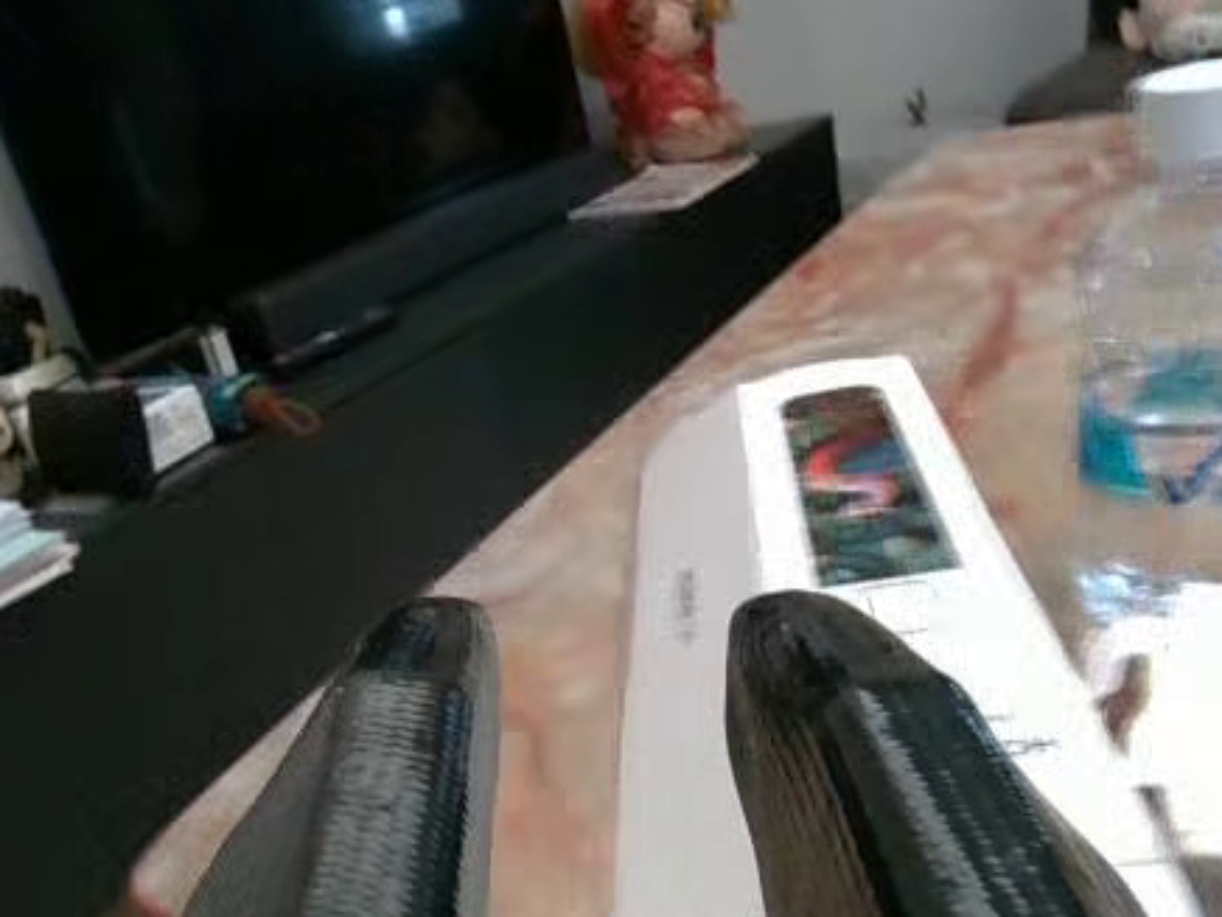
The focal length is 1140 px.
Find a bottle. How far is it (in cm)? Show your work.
Location: (1212, 273)
Opposite edges: (1206, 578), (1217, 59)
Apparent size = sqrt((1217 - 1206)^2 + (578 - 59)^2) = 519 px
True size ≈ 11.7 cm
Depth = focal length * true size / apparent size = 1140 * 11.7 / 519 = 25.7 cm
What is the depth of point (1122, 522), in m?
0.283
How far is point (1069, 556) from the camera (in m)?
0.312
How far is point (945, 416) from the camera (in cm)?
44.7
